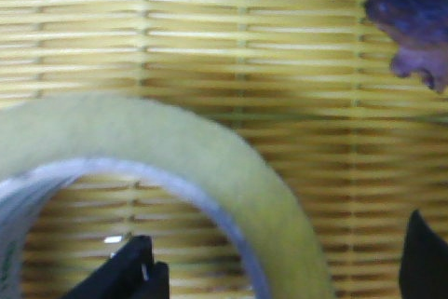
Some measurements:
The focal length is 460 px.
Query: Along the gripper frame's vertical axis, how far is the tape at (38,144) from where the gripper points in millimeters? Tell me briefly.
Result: Target offset 34 mm up.
